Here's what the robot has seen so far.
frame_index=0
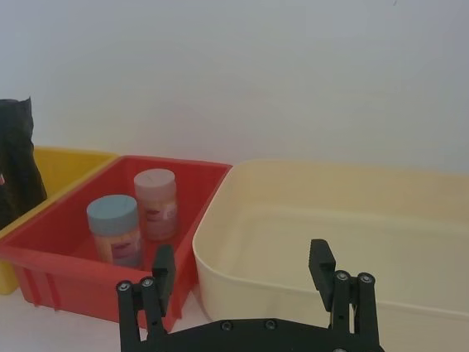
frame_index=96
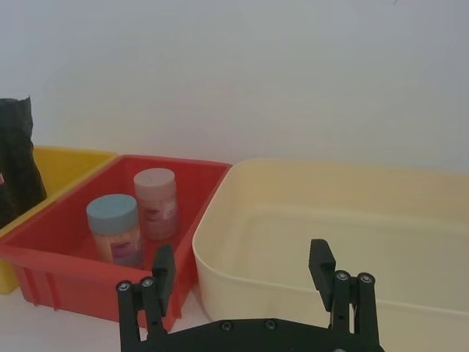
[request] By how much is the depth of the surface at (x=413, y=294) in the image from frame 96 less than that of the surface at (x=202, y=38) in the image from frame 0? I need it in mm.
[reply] 121 millimetres
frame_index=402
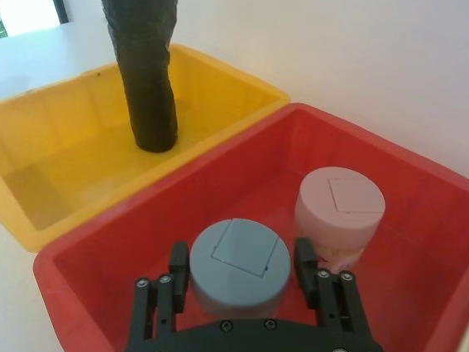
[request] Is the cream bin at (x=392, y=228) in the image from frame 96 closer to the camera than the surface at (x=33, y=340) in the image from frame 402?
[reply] no
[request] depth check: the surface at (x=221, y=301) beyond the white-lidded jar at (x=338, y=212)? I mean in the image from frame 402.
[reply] no
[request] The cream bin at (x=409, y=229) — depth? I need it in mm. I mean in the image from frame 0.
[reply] 434 millimetres
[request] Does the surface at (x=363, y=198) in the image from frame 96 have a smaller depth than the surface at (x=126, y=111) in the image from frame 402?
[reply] no
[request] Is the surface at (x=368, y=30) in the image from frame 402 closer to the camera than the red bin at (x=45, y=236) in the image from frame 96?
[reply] yes
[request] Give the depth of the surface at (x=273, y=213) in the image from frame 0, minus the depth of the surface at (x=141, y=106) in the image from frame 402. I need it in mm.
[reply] 153 millimetres
